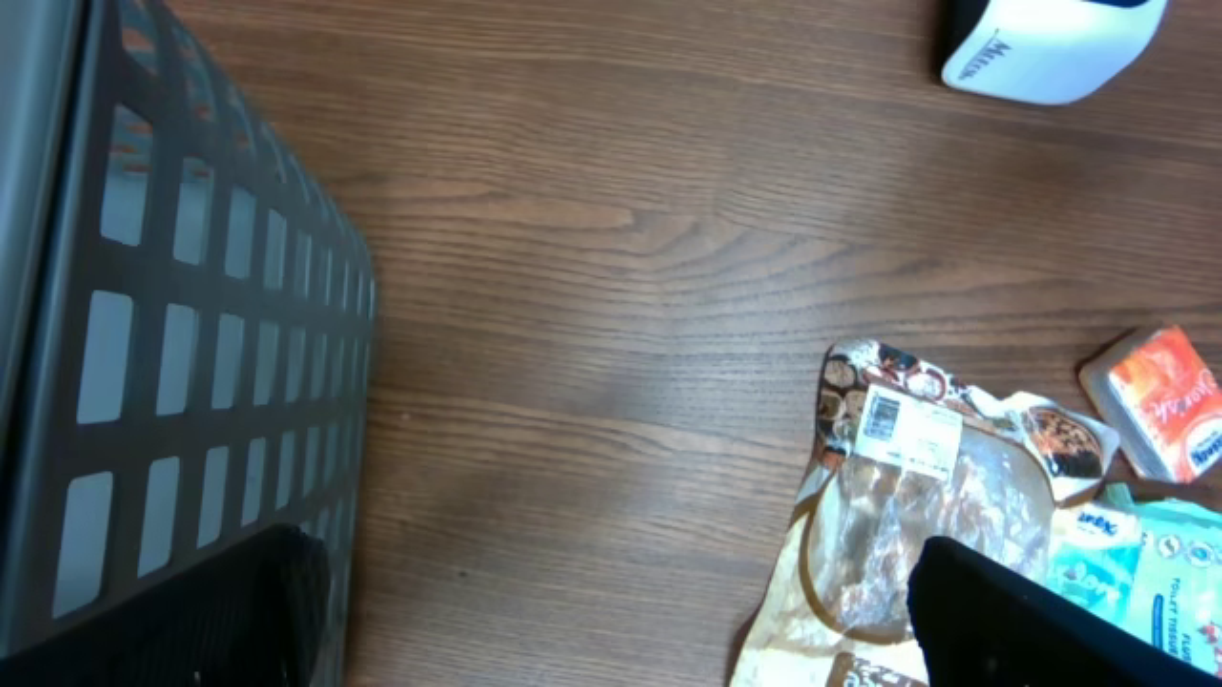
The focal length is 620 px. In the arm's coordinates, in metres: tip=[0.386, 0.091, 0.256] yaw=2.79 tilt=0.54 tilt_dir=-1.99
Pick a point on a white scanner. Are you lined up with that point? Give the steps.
White scanner: pixel (1041, 50)
Spot straight below the gripper: (593, 441)
Offset right in the picture: about 0.236 m
Offset up in the picture: about 0.214 m
Picture right, in the arm's axes = (cos(yaw), sin(yaw)) = (cos(2.79), sin(2.79)) = (-0.939, 0.344)
Picture up, in the arm's axes = (-sin(yaw), cos(yaw)) = (-0.344, -0.939)
Move = offset right * picture right + offset up * picture up = 0.236 * (-0.939, 0.344) + 0.214 * (-0.344, -0.939) = (-0.295, -0.120) m
Target = tip + move = (0.386, 0.091) + (-0.295, -0.120) = (0.091, -0.029) m
Length of the move = sqrt((-0.295)^2 + (-0.120)^2) = 0.318 m
Lined up (within 0.02 m)? 0.318 >= 0.02, so no
